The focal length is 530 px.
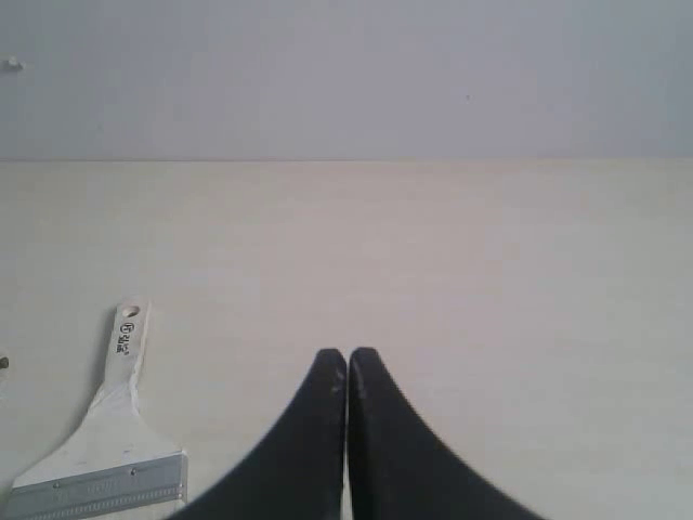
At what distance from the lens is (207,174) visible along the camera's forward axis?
647 mm

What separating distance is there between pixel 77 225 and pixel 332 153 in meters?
0.30

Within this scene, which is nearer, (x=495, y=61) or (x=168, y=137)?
(x=495, y=61)

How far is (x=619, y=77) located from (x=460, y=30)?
0.19 metres

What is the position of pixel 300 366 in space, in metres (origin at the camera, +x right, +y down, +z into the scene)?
(-0.031, 0.089, 0.374)

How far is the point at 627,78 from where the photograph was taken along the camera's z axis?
60.3cm

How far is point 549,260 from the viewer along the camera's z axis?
1.566ft

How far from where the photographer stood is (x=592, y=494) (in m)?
0.29

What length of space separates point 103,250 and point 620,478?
0.45 metres

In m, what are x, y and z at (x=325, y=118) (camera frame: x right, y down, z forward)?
(-0.024, -0.146, 0.648)

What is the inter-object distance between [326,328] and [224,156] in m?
0.36

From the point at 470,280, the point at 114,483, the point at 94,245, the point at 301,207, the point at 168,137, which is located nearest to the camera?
the point at 114,483

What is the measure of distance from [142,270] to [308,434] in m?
0.43

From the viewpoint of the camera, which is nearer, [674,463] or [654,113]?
[674,463]

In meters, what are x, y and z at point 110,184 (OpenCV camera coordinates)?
(-0.274, -0.064, 0.631)

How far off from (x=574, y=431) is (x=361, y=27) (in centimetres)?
45.2

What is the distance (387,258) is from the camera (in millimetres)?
485

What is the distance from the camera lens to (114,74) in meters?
0.63

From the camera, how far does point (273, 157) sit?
680mm

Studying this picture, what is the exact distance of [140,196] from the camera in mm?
602

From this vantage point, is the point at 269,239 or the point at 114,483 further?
the point at 269,239

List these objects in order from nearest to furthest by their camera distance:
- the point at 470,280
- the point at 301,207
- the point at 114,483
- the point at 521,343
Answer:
the point at 114,483
the point at 521,343
the point at 470,280
the point at 301,207

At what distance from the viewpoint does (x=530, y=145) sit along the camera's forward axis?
2.145 ft
